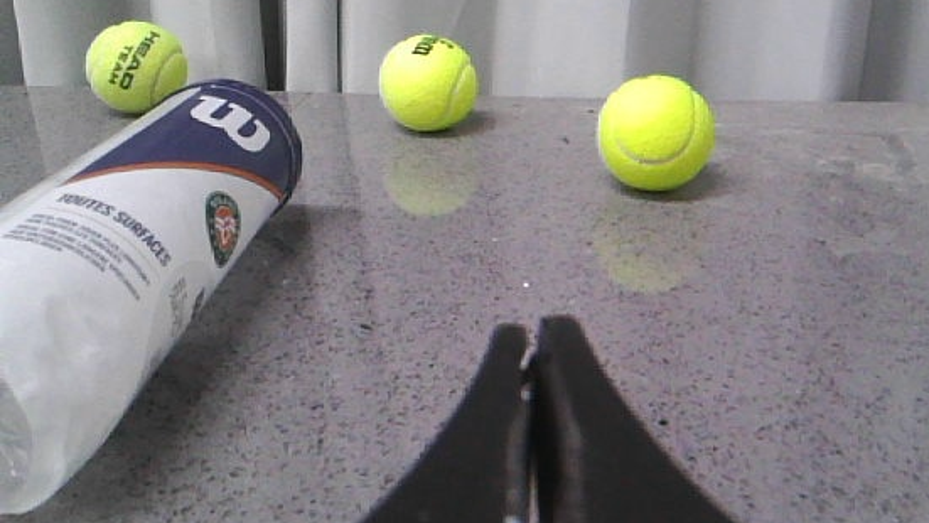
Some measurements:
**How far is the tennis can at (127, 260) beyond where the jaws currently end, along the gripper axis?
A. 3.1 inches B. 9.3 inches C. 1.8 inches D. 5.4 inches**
D

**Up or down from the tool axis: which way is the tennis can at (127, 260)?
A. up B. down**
B

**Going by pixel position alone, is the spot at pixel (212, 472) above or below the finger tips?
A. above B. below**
B

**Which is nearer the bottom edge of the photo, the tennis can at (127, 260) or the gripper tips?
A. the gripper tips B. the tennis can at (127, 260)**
A

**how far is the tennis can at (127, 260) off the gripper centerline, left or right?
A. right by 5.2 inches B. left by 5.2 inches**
B

